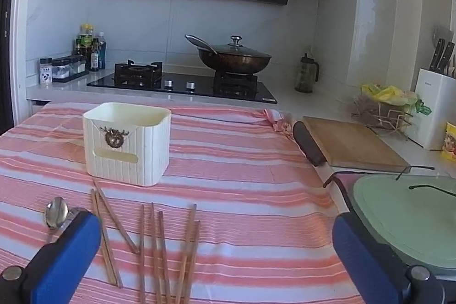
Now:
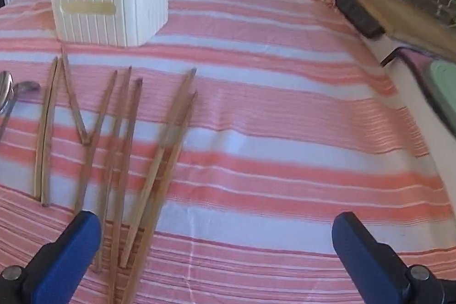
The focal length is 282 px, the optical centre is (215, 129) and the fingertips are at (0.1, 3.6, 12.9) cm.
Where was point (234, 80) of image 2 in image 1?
[222, 211]
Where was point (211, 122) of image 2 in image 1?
[211, 239]
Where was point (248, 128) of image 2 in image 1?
[234, 241]
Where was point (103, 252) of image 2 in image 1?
out of view
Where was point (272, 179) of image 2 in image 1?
[251, 268]
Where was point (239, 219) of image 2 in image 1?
[235, 288]
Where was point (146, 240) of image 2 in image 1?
[186, 302]
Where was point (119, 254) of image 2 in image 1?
out of view
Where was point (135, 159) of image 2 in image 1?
[170, 261]
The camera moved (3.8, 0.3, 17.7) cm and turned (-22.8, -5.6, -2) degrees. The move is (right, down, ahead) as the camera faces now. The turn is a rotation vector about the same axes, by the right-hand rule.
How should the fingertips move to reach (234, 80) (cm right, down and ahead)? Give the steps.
In image 1: (222, 211)
Lens distortion: too large to triangulate
Estimated depth ≈ 31.9 cm
Right of the camera = (x - centre x) × depth / focal length = (234 - 215) × 31.9 / 282 = 2.1 cm
Down from the camera = (y - centre y) × depth / focal length = (80 - 129) × 31.9 / 282 = -5.5 cm
Offset = (right, down, depth) - fingertips = (2.1, -5.5, 31.9) - (0.1, 3.6, 12.9) = (2.0, -9.1, 19.0) cm
Between the fingers? no
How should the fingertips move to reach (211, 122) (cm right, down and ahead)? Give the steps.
In image 1: (211, 239)
Lens distortion: small
Corrected for the turn = (211, 239) rotated by (22.8, 5.6, 2) degrees = (237, 122)
Disparity in x = 237 - 211 = 26 px
Pixels from centre = 237 - 215 = 22 px
Depth = (focal length × move right - pixels from centre × move ahead) / disparity = (282 × 3.8 - 22 × 17.7) / 26 = (1071.6 - 389.4) / 26 = 682.2 / 26 = 26.2 cm
Right of the camera = (x - centre x) × depth / focal length = (211 - 215) × 26.2 / 282 = -0.4 cm
Down from the camera = (y - centre y) × depth / focal length = (122 - 129) × 26.2 / 282 = -0.7 cm
Offset = (right, down, depth) - fingertips = (-0.4, -0.7, 26.2) - (0.1, 3.6, 12.9) = (-0.5, -4.3, 13.3) cm
Between the fingers? no
